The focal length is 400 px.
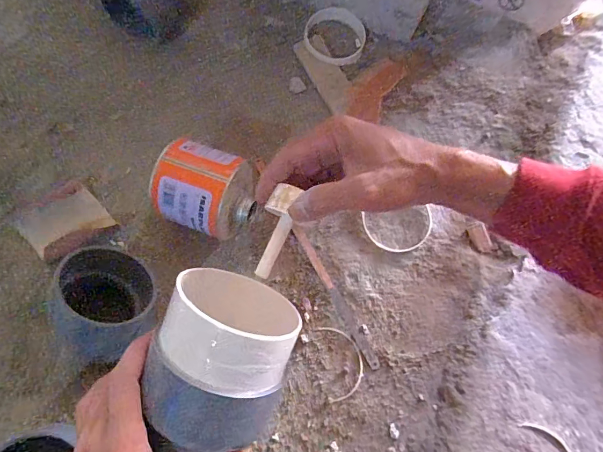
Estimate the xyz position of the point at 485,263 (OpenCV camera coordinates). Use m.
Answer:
(0.229, 0.048, 0.512)

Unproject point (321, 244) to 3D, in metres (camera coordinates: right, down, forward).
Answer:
(0.025, 0.024, 0.519)

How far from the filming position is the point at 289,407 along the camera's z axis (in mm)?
468

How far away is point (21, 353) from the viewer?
0.471 metres

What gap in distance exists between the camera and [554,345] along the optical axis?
0.465 metres

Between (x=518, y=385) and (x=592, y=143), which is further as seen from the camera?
(x=592, y=143)

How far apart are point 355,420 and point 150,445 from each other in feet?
0.947

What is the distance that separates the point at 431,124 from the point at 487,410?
37.6 cm

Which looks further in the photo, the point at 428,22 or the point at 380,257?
the point at 428,22

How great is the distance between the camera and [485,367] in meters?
0.452

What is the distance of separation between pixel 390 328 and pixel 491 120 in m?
0.340

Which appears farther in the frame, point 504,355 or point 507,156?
point 507,156

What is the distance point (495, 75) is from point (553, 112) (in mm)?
101

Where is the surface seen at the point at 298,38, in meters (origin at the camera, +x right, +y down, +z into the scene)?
(-0.005, -0.286, 0.607)

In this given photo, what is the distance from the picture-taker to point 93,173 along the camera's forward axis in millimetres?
538

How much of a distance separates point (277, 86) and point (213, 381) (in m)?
0.466

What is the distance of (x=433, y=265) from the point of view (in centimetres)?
52.4

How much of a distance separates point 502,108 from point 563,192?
0.397m

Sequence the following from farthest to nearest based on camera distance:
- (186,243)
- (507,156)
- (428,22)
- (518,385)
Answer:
1. (428,22)
2. (507,156)
3. (186,243)
4. (518,385)

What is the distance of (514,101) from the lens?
1.990 ft

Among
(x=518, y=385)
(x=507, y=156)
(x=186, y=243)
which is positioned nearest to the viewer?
(x=518, y=385)

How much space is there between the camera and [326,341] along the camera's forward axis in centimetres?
49.1

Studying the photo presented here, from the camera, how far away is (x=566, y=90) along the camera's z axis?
1.942 ft
